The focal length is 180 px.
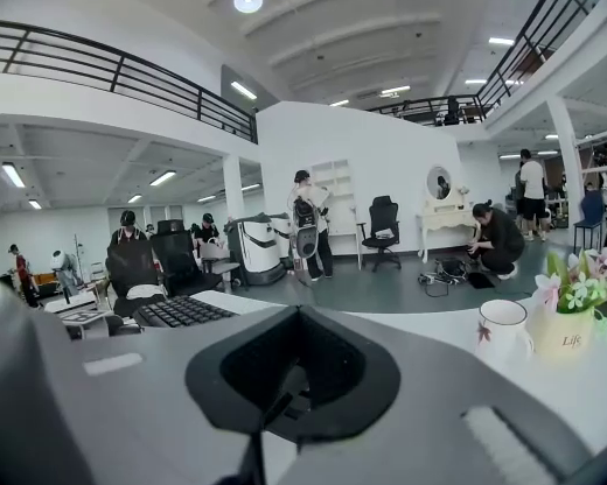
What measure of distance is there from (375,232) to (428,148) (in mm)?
1751

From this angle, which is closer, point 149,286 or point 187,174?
point 149,286

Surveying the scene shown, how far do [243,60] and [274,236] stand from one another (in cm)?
442.7

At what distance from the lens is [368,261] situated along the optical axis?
2.92m

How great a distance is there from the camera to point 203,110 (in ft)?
7.75

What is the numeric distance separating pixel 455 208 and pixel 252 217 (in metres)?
3.21

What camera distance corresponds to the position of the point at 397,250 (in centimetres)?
287.2

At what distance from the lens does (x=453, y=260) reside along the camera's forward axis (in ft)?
6.21

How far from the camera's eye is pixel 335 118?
2806 millimetres

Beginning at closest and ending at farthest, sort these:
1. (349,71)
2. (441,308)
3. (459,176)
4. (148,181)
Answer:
1. (441,308)
2. (459,176)
3. (148,181)
4. (349,71)

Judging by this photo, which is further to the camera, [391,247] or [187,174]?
[187,174]

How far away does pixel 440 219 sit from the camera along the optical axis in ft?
7.35

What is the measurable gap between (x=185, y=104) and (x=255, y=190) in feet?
12.56

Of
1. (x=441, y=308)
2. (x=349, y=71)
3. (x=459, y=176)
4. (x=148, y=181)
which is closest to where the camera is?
(x=441, y=308)

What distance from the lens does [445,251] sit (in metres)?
2.52

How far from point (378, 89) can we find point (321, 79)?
2.23 metres

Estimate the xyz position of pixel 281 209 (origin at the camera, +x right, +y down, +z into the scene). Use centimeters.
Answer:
(-43.7, -66.9, 349.0)

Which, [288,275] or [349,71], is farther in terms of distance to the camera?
[349,71]

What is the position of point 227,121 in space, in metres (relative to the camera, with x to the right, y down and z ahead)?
(-1.583, -2.451, 2.929)

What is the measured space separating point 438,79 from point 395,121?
455.7 cm

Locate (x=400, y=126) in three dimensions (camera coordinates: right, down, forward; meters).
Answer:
(1.732, -1.983, 2.456)

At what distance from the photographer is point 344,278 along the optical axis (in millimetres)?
2470

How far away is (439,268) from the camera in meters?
1.92
